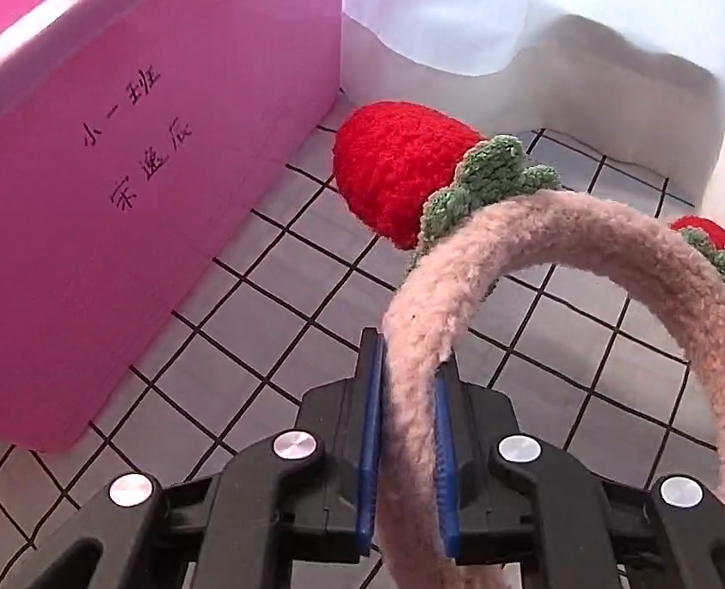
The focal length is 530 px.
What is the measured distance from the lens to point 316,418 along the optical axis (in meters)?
0.09

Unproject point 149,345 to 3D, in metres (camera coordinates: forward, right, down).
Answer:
(0.261, -0.111, 0.029)

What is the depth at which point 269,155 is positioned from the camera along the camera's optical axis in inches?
10.77

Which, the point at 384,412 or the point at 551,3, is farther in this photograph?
the point at 551,3

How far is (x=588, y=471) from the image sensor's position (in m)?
0.07

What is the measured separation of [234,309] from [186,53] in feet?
0.46

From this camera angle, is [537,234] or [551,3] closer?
[537,234]

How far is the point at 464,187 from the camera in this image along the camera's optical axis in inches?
4.75

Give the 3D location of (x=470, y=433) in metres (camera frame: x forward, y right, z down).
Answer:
(0.086, 0.018, 0.024)

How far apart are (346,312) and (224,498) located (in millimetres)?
200

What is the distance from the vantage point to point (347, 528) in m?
0.07

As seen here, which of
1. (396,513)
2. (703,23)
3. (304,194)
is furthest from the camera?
(304,194)

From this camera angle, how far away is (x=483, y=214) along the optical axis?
0.391 feet

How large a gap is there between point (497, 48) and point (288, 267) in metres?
0.16

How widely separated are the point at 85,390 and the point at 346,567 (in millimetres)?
138

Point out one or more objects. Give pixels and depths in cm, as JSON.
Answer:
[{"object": "checked desk", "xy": [269, 299], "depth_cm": 27.5}]

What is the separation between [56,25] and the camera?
102 millimetres

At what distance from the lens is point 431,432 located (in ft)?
0.33
